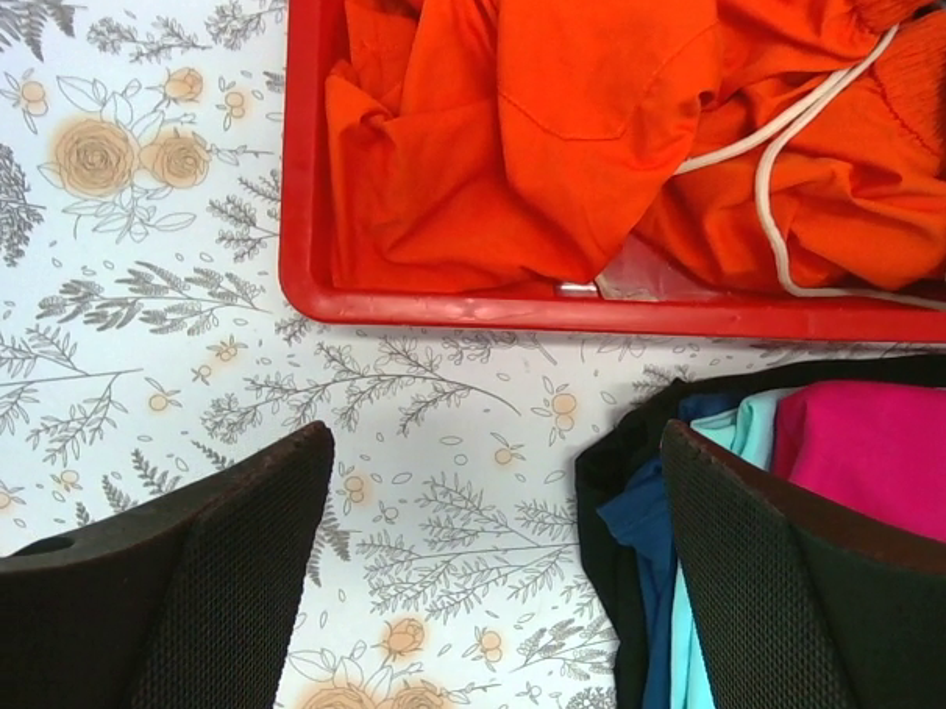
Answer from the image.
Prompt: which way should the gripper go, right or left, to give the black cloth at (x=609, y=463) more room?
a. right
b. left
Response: b

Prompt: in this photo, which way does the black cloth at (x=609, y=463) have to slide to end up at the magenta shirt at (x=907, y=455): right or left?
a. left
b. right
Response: b

